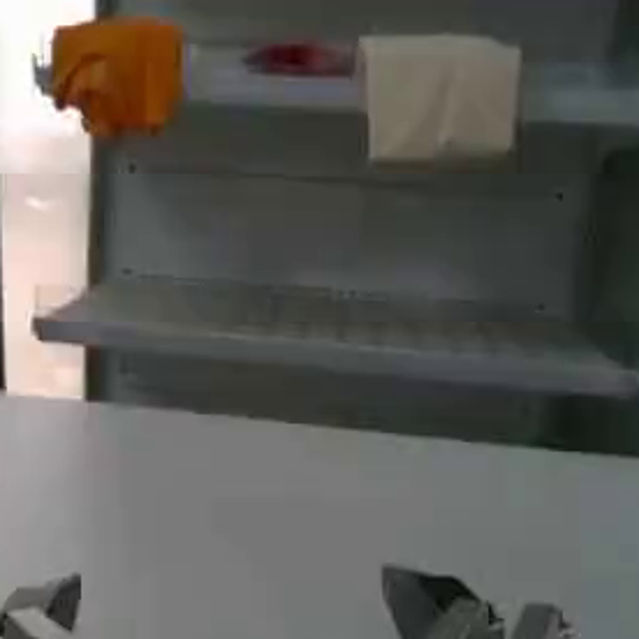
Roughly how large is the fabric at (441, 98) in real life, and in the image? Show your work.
Real size ≈ 19.5 cm
Endpoints: (366, 98), (517, 98)
Apparent size = 517 − 366 = 151 px
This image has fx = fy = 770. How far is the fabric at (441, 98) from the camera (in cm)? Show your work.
Distance = focal length × real size ÷ apparent size = 770 × 19.5 ÷ 151 = 99.4 cm
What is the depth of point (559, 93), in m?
1.01
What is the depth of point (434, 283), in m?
1.44
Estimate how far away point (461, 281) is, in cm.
142.9
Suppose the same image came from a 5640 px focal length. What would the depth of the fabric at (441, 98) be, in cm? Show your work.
Distance = focal length × real size ÷ apparent size = 5640 × 19.5 ÷ 151 = 728.3 cm
